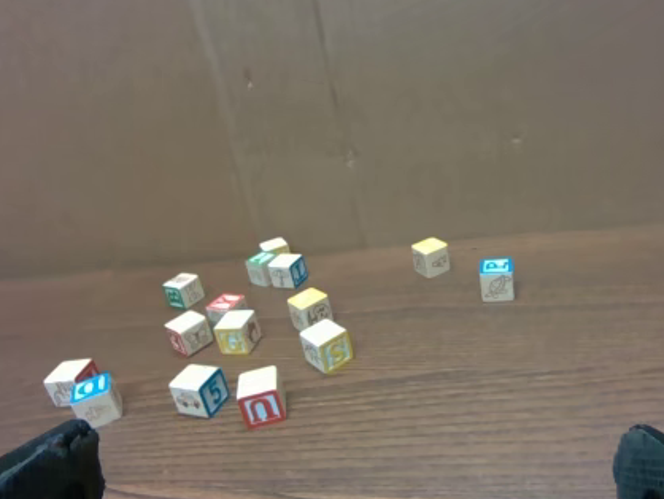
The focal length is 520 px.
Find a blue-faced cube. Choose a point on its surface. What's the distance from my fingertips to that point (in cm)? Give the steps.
Where the fingertips would meet: pixel (369, 449), depth ≈ 9.5 cm
Blue-faced cube: pixel (496, 267), depth ≈ 47.7 cm
Ahead = object depth − fingertip depth = 47.7 − 9.5 = 38.2 cm
Right of the fingertips ≈ 11.7 cm
Down from the fingertips ≈ -2.8 cm
Distance = √(ahead² + right² + down²) = √(38.2² + 11.7² + (-2.8)²) = 40.0 cm
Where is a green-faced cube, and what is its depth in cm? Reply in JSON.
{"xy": [181, 288], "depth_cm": 57.7}
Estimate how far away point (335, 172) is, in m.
0.63
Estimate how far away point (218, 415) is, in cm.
40.7
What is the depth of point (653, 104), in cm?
52.3
